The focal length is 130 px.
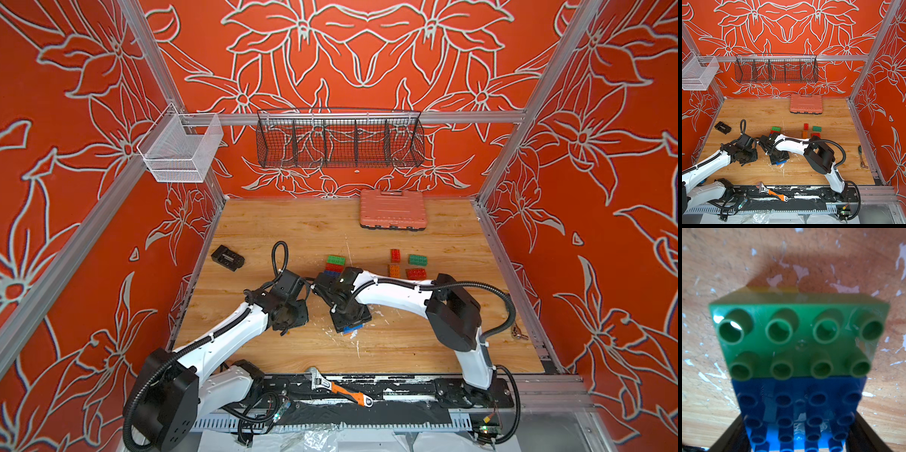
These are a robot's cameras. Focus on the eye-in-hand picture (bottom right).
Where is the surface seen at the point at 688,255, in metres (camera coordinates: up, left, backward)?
(0.042, 0.057, -0.070)

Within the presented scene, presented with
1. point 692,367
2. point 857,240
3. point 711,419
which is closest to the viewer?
point 857,240

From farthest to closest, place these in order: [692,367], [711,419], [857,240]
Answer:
1. [711,419]
2. [692,367]
3. [857,240]

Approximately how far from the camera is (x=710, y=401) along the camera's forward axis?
0.12m

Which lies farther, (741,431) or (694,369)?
(694,369)

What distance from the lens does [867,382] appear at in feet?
0.37

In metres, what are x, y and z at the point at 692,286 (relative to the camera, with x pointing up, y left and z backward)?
(0.030, 0.060, -0.077)

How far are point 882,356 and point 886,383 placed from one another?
0.03 m

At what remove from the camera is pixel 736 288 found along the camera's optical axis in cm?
7.7

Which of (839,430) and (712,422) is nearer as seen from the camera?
(839,430)

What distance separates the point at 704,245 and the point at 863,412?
7.22 inches

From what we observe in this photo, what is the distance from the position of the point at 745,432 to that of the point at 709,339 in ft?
0.20

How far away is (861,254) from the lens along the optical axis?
0.07 metres

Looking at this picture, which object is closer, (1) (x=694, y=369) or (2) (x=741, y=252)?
(2) (x=741, y=252)

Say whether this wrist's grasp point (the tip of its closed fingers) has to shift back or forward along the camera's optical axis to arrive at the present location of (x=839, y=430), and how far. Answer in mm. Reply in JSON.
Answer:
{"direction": "back", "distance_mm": 27}

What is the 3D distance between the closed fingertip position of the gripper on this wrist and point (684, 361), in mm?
96

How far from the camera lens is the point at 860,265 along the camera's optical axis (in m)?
0.07

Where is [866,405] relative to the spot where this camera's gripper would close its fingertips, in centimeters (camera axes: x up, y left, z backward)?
(-1.5, -7.0, -3.3)

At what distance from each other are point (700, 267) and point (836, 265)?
3.04 inches

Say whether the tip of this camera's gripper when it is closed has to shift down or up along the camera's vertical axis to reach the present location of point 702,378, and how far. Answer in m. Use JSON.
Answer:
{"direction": "up", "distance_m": 0.019}

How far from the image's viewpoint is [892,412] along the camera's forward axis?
0.14 m

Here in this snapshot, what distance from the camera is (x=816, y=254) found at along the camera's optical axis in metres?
0.07

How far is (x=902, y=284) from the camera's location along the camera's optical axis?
0.07 metres

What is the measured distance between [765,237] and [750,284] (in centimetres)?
2.4

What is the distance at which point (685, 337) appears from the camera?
9.3 centimetres

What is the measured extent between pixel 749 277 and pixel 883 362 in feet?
0.39

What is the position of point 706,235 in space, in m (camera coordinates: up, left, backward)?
(0.050, 0.045, -0.066)
